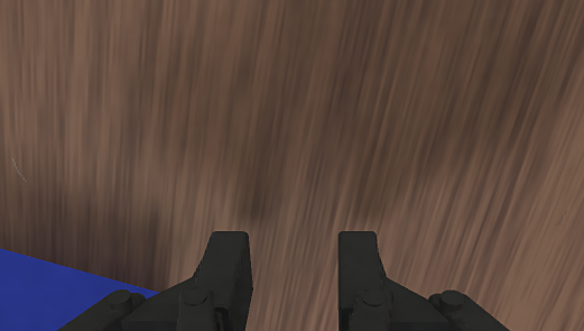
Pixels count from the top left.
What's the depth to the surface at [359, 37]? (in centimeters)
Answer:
13.4
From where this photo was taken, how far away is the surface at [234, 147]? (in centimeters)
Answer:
14.7
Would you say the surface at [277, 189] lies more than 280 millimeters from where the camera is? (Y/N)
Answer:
N
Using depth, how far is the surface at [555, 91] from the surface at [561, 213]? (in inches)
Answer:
1.3
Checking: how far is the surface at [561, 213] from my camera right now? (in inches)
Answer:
5.9
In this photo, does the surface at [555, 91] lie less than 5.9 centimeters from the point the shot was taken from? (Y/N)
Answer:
N
